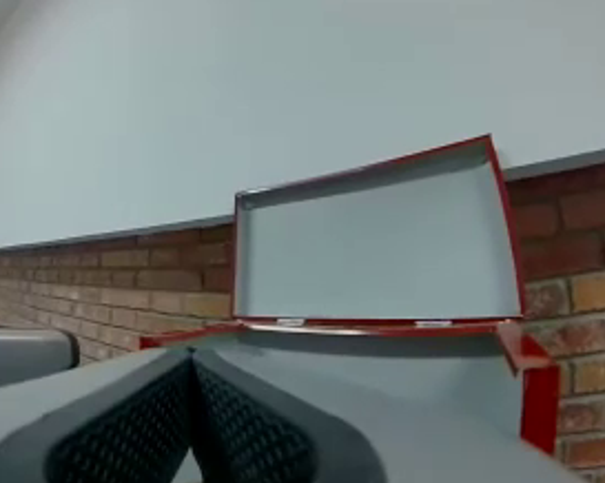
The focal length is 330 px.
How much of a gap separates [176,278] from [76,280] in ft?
1.601

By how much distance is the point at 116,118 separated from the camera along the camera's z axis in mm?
709

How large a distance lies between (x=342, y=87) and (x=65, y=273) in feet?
3.625

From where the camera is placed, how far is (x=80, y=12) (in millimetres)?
859

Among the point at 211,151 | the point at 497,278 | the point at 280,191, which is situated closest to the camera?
the point at 497,278

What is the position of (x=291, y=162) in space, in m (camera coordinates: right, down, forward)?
(-0.014, -0.119, 0.508)

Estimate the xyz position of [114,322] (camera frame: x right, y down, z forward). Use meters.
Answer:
(-0.527, 0.256, 0.874)

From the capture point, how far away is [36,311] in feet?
3.582

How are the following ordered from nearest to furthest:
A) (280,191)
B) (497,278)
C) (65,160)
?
(497,278)
(280,191)
(65,160)

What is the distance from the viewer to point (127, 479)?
0.234 ft

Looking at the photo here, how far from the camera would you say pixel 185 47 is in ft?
2.015

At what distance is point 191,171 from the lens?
1.948ft

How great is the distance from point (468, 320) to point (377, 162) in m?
0.216

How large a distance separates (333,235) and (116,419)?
40.8cm

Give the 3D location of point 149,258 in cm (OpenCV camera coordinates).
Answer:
(-39.5, 5.4, 82.3)

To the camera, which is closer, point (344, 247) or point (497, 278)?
point (497, 278)

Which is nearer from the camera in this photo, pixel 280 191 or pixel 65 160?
pixel 280 191

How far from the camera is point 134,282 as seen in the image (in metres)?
0.845

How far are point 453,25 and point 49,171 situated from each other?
1125 mm

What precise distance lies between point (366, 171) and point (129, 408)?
1.377 ft

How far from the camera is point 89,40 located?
807 mm

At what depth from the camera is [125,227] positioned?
0.674 m

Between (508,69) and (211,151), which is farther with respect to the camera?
(211,151)
